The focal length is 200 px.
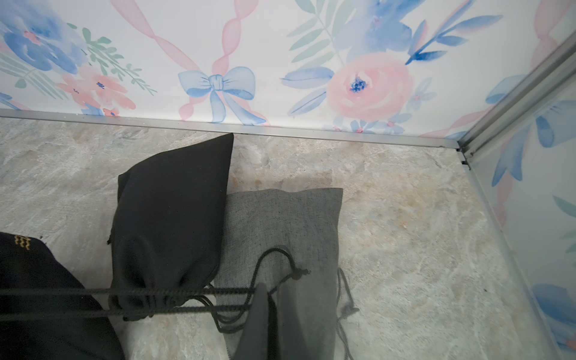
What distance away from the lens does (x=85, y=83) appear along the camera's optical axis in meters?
0.37

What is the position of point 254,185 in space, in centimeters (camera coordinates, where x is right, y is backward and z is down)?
(-3.7, -36.4, 1.0)

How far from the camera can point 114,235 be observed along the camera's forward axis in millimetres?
229

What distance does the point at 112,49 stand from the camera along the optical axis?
12.34 inches

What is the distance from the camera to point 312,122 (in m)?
0.38

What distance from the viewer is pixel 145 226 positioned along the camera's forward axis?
23.0cm

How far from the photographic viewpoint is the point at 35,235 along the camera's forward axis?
0.31 m

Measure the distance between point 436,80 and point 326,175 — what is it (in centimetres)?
20.9

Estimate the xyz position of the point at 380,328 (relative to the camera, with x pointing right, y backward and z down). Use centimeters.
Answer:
(13.6, -25.9, 17.8)

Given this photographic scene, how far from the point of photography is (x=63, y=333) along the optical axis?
206 millimetres

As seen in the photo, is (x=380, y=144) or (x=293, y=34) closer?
(x=293, y=34)

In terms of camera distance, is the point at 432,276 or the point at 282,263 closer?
the point at 282,263

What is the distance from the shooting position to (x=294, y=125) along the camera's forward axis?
15.25 inches

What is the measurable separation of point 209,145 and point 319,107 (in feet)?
0.65

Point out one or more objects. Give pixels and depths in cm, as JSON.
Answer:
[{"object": "drawstring", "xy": [155, 292], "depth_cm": 19.7}]

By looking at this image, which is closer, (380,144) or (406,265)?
(406,265)

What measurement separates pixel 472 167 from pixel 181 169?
0.53 metres

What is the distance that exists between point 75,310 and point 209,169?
201mm
